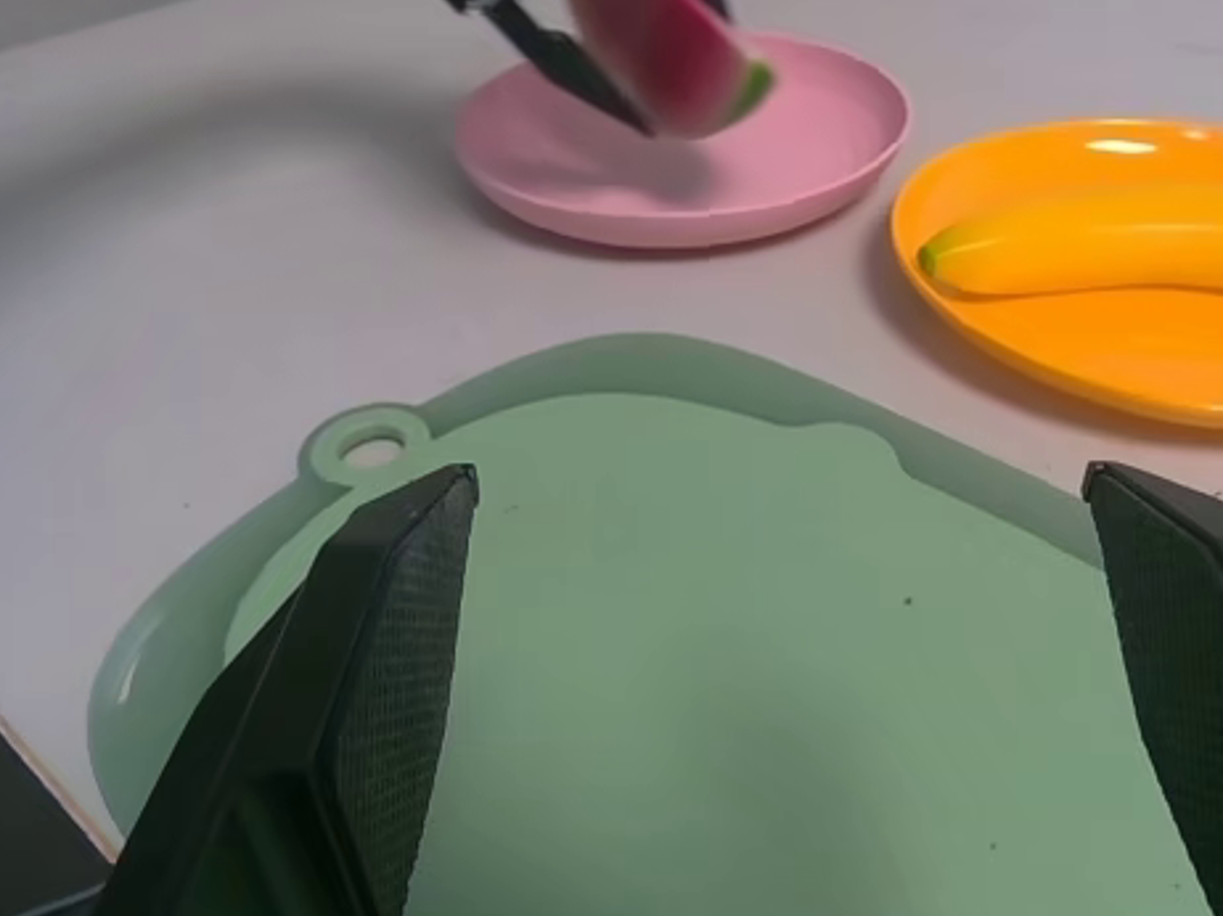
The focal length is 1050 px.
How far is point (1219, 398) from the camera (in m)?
0.293
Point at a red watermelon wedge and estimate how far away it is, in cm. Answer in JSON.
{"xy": [652, 35], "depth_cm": 35.8}
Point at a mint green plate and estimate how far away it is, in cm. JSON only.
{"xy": [790, 663], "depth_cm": 22.9}
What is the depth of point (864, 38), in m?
0.518
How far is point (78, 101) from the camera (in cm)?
49.4
